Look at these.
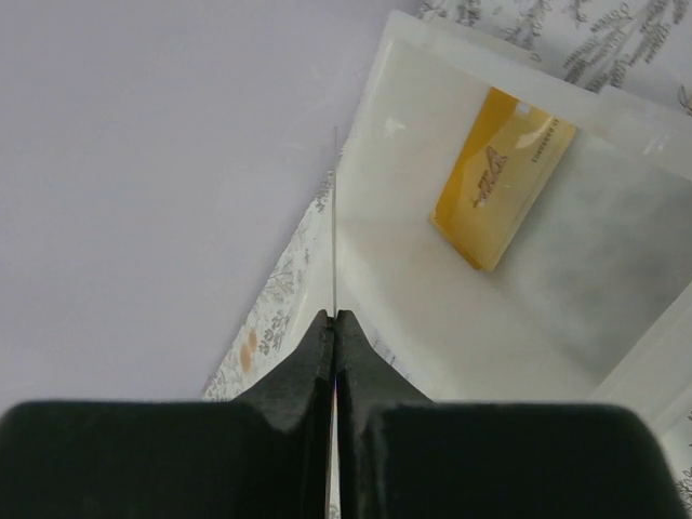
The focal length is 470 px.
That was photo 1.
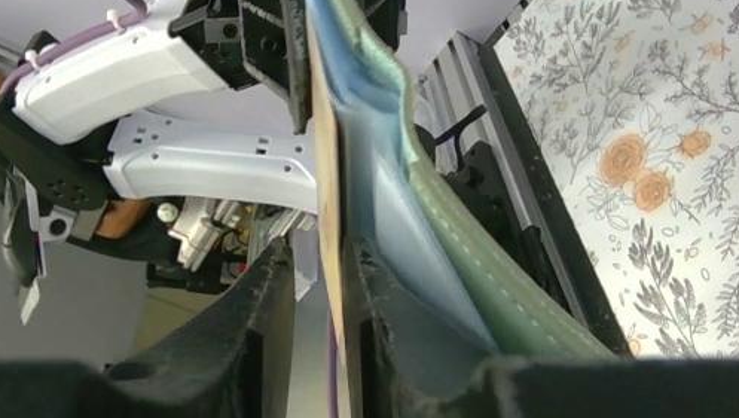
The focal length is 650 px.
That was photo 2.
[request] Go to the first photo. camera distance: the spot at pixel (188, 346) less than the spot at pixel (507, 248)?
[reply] No.
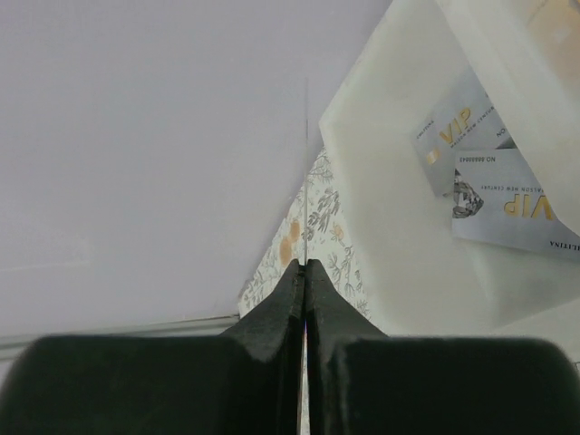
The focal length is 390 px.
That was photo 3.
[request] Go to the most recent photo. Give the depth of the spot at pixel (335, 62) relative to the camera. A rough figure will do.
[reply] The spot at pixel (335, 62) has a depth from the camera of 0.35 metres.
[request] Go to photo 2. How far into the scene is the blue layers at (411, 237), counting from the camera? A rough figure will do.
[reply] The depth of the blue layers at (411, 237) is 0.12 metres.
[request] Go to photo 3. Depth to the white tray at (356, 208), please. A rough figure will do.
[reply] From the lens, the white tray at (356, 208) is about 0.23 metres away.
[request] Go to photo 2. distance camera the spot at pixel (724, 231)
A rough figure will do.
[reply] The camera is separated from the spot at pixel (724, 231) by 0.38 metres.
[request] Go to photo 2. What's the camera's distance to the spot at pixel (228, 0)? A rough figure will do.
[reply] The distance from the camera to the spot at pixel (228, 0) is 0.24 metres.
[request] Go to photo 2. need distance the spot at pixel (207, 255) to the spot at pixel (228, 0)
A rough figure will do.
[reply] Between the spot at pixel (207, 255) and the spot at pixel (228, 0), the distance is 1.35 metres.
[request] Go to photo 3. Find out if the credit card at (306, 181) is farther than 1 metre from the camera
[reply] No.
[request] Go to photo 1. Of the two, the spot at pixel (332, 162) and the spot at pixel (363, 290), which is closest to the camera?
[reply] The spot at pixel (332, 162) and the spot at pixel (363, 290) differ in depth, and the closer of them is the spot at pixel (363, 290).
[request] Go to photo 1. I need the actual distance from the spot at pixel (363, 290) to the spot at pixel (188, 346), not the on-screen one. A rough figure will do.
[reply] The direct distance between the spot at pixel (363, 290) and the spot at pixel (188, 346) works out to 0.46 metres.
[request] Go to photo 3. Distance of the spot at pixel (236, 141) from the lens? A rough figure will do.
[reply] The range from the camera to the spot at pixel (236, 141) is 0.40 metres.
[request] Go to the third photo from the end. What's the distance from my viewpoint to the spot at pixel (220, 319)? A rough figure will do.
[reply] The spot at pixel (220, 319) appears at a camera distance of 0.59 metres.
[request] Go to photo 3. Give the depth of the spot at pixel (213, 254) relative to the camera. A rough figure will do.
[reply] The camera is separated from the spot at pixel (213, 254) by 0.57 metres.
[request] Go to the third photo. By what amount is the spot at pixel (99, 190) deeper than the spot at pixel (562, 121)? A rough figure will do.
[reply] How much farther the spot at pixel (99, 190) is than the spot at pixel (562, 121) from the camera: 0.30 metres.
